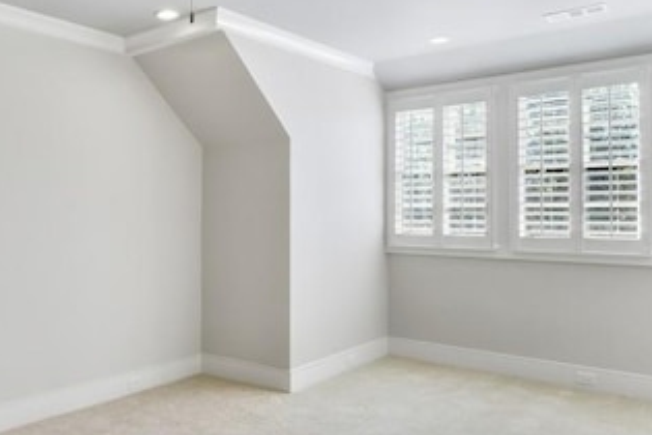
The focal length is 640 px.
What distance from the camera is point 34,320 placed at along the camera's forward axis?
3852 mm

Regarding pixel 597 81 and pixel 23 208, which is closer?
pixel 23 208

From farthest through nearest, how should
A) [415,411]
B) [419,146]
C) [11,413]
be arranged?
[419,146] → [415,411] → [11,413]

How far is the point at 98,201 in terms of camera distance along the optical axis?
4.34 m

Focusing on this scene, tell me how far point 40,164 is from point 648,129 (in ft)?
13.9

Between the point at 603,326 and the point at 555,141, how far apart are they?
56.5 inches

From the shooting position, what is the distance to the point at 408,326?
6085mm

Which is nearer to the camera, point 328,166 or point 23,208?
point 23,208

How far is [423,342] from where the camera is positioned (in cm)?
601

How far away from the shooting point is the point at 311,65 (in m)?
5.12

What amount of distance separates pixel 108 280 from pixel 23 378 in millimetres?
930

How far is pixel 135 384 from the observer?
15.0ft

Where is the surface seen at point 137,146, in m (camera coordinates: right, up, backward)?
(-1.42, 0.54, -4.67)

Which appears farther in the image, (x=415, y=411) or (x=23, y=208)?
(x=415, y=411)

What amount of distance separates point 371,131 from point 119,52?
239 centimetres

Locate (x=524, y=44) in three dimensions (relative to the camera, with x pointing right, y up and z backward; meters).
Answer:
(1.40, 1.26, -5.19)

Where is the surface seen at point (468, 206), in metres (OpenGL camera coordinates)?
(1.15, 0.08, -5.80)

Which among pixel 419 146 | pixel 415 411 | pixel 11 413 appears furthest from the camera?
pixel 419 146

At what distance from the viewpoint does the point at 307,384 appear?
4972mm

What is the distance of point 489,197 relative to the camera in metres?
5.71

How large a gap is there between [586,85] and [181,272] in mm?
3379

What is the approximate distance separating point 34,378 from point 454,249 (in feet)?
11.9

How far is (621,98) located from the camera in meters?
5.23
